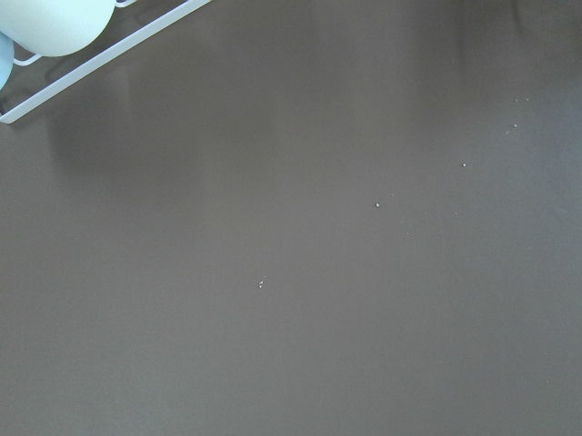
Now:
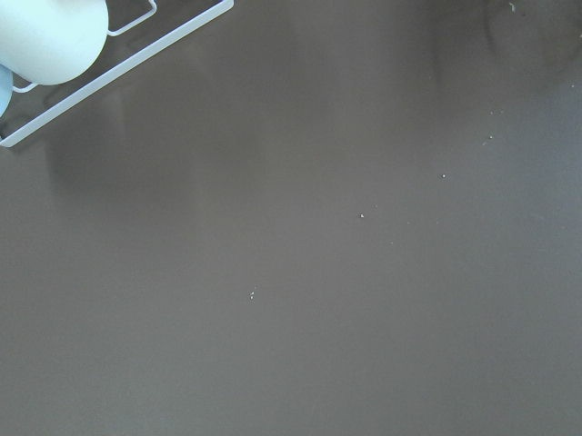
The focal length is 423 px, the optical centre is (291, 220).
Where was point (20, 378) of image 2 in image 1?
[18, 364]
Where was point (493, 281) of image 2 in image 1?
[511, 275]
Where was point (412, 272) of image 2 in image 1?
[428, 264]
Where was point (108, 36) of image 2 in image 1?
[116, 7]
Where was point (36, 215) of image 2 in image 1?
[37, 195]
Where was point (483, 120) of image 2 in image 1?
[507, 107]
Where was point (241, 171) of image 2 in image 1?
[253, 154]
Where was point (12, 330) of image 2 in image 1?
[10, 314]
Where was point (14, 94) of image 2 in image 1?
[14, 67]
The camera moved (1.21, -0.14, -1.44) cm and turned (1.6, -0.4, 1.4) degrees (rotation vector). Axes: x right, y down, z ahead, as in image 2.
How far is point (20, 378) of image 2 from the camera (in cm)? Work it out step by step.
Match in image 1: (18, 364)
Lens distortion: small
Without the rotation = (18, 364) rotated by (-1.6, 0.4, -1.4) degrees = (23, 383)
Shift in y = 383 − 378 = 5 px, too small to triangulate
Estimated depth ≈ 35.7 cm
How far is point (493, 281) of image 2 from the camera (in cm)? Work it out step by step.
Match in image 1: (511, 275)
Lens distortion: small
Without the rotation = (511, 275) rotated by (-1.6, 0.4, -1.4) degrees = (517, 282)
Shift in x = 517 − 493 = 24 px
Pixels from centre = 517 − 291 = 226 px
Depth = (focal length × move right − pixels from centre × move ahead) ÷ shift = (423 × 1.21 − 226 × (-1.44)) ÷ 24 = (511.83 − (-325.44)) ÷ 24 = 837.27 ÷ 24 = 34.9 cm
